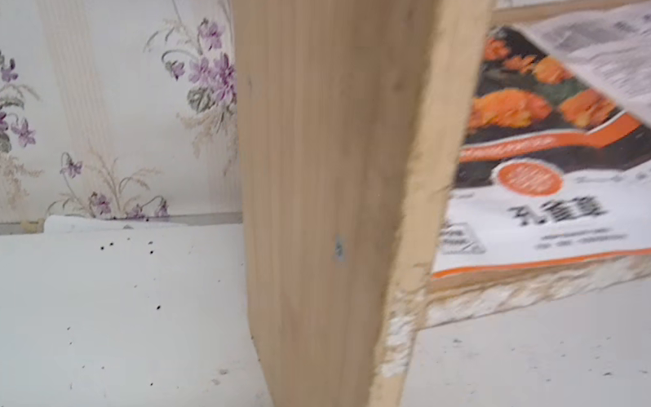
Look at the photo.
depth to the spot at pixel (41,330)	416 millimetres
d(the spot at pixel (569,279), the spot at pixel (87,241))	444 millimetres
Euclidean the spot at pixel (41,330)–the spot at pixel (200,188)	206 millimetres
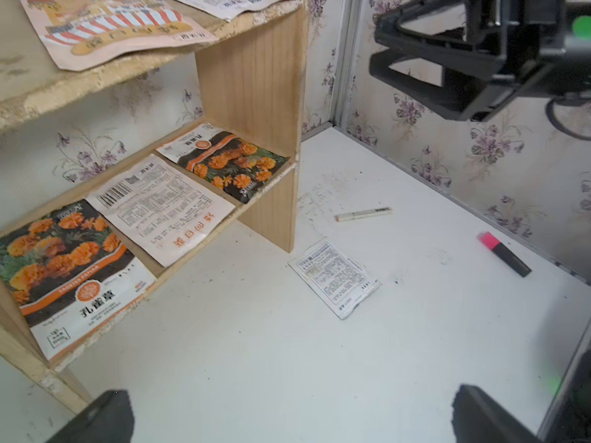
depth to the spot at pixel (76,89)	214 millimetres
d(the spot at pixel (105,223), the spot at pixel (559,312))	757 millimetres
Euclidean the spot at pixel (8,441)–the spot at pixel (76,89)	481 millimetres
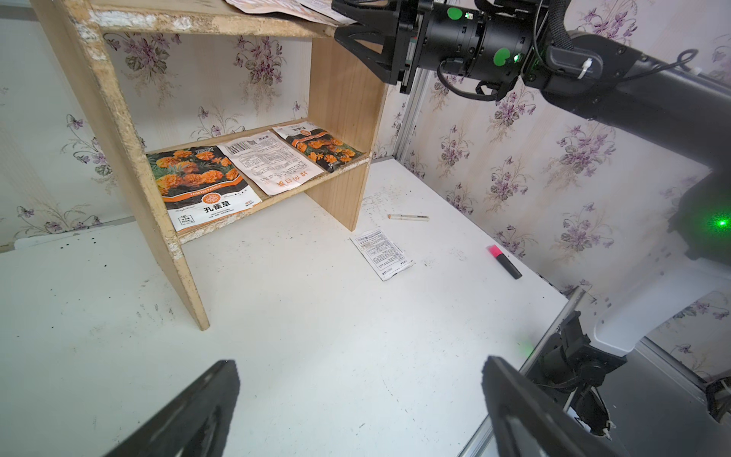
depth to the spot at pixel (502,250)	763 millimetres
d(the spot at pixel (379,149), the spot at pixel (168,25))	859 millimetres
Euclidean the spot at pixel (281,113)–the spot at pixel (478,206)	701 millimetres
